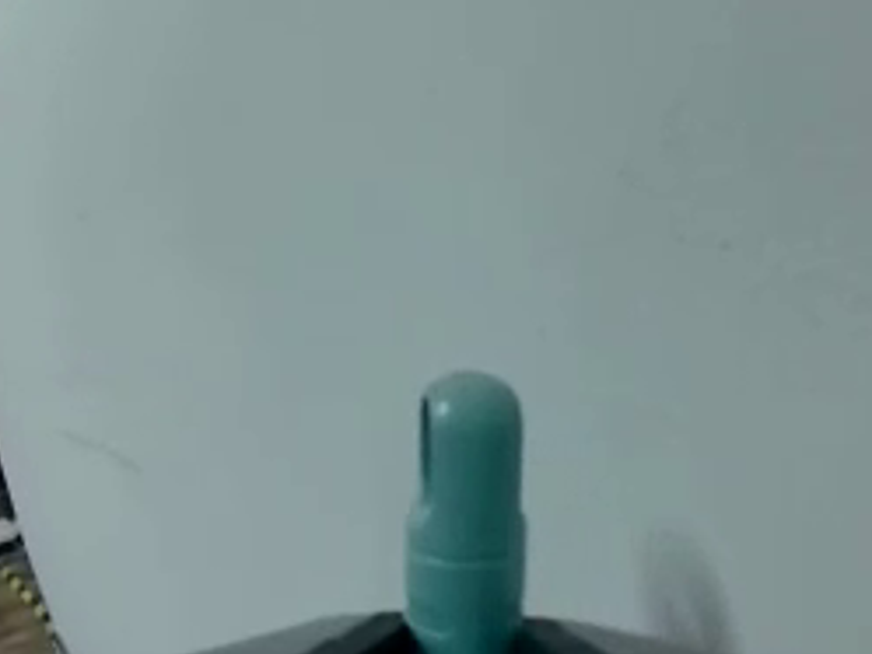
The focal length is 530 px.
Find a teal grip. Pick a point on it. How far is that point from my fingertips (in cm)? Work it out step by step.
Where the fingertips would meet: at (438, 591), depth ≈ 10.7 cm
Teal grip: at (471, 529), depth ≈ 9.4 cm
Forward = object depth - fingertip depth = 9.4 - 10.7 = -1.3 cm
Right of the fingertips ≈ 0.7 cm
Down from the fingertips ≈ -1.9 cm
Distance = √(forward² + right² + down²) = √((-1.3)² + 0.7² + (-1.9)²) = 2.4 cm
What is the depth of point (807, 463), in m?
0.106
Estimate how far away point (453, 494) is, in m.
0.095
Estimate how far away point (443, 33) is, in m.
0.143
